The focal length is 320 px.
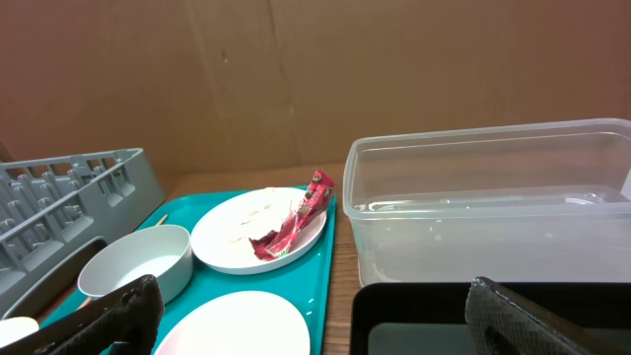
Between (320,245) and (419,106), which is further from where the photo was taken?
(419,106)

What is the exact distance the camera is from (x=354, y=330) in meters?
0.252

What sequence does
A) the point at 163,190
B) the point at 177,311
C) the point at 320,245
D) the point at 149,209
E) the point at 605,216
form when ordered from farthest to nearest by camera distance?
the point at 163,190 → the point at 149,209 → the point at 320,245 → the point at 177,311 → the point at 605,216

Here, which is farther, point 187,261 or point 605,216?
point 187,261

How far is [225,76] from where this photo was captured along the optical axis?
59.6cm

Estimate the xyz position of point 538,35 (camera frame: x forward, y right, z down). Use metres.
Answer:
(0.493, 0.352, -0.220)

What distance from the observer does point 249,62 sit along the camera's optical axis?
0.578m

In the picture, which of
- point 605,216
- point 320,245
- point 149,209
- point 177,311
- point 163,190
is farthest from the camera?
point 163,190

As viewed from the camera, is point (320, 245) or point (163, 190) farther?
point (163, 190)

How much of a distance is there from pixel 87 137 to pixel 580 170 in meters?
0.894

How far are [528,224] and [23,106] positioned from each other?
0.933 meters

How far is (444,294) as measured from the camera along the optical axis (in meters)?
0.271

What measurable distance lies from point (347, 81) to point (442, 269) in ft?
1.247

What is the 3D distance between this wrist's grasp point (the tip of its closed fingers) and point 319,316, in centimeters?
22.6

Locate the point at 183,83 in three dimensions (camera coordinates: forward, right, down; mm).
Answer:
(613, -248, -179)

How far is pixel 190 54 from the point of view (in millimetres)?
586

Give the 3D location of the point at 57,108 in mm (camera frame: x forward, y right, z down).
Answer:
(680, -547, -144)

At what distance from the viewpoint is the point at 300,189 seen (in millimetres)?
527

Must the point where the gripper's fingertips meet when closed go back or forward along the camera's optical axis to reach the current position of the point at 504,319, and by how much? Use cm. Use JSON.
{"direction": "back", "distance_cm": 1.8}

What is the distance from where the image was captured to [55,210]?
40.5 cm

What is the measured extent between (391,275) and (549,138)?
270 millimetres

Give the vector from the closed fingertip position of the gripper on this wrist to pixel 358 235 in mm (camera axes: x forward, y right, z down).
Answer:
(199, 42, 19)

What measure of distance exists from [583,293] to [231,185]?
53.0 cm

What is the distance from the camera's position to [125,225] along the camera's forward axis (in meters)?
0.502

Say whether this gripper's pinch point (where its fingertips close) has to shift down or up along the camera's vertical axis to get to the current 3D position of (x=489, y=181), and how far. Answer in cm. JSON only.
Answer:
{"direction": "up", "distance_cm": 2.7}

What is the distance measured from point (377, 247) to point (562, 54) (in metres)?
0.471

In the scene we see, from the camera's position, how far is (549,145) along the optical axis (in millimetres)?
394
